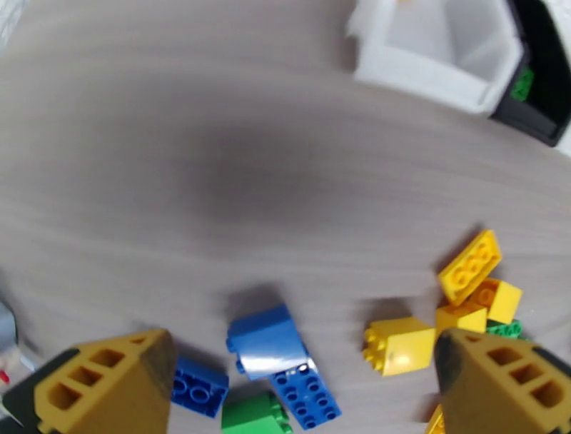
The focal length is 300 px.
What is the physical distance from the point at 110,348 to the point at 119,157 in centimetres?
14.6

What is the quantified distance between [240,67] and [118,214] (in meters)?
0.132

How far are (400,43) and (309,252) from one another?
0.612ft

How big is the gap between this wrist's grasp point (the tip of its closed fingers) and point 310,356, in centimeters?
10.0

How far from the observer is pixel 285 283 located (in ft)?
0.633

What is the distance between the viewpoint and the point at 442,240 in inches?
8.45

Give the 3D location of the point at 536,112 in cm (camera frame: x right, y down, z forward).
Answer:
(21.6, -8.6, 19.0)

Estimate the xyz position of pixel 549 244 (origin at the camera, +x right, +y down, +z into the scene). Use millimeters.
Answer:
(290, 42, 245)

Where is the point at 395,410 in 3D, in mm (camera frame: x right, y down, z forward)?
(85, 177, 204)

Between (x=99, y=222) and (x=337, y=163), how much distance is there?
172 millimetres

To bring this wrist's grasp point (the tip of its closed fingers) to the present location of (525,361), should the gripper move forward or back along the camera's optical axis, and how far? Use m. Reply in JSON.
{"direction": "back", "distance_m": 0.035}

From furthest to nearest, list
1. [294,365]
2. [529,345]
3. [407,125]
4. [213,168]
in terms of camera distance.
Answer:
[407,125], [213,168], [294,365], [529,345]

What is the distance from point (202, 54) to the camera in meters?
0.188

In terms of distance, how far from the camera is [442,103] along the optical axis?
8.70 inches

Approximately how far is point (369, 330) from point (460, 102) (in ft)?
0.591

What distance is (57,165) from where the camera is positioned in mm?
165

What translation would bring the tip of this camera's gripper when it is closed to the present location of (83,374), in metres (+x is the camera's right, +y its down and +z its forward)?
(-0.064, -0.001, -0.034)

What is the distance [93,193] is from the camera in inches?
6.75

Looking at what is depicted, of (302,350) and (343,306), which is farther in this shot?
(343,306)

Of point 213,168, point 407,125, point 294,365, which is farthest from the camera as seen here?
point 407,125

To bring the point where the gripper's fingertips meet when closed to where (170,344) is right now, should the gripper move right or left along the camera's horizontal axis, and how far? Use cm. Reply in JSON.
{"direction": "left", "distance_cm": 4.8}

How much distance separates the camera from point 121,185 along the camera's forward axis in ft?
0.577

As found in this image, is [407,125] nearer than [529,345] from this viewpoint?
No

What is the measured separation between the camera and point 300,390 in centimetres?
17.2

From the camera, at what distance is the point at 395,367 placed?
0.171 meters
